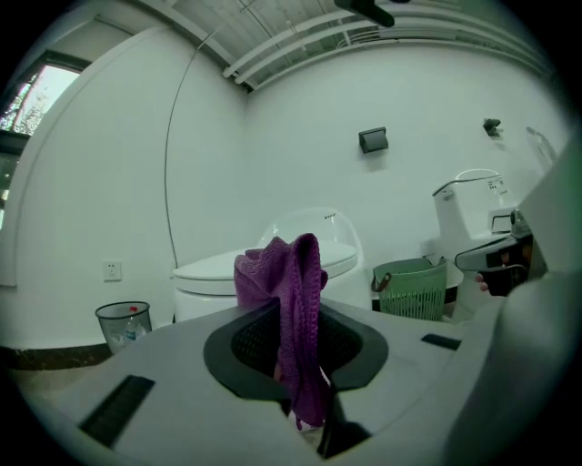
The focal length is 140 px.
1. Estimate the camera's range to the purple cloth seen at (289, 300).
About 3.6 inches.
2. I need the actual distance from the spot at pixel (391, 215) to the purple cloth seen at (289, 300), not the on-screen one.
About 34.4 inches.
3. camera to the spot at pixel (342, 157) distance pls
About 33.8 inches.
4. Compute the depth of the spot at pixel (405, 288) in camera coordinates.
About 15.8 inches.
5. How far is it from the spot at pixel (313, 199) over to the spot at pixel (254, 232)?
About 22.5 inches.
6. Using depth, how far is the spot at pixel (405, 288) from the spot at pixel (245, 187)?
About 52.9 inches.
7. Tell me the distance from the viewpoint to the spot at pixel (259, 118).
About 49.4 inches.
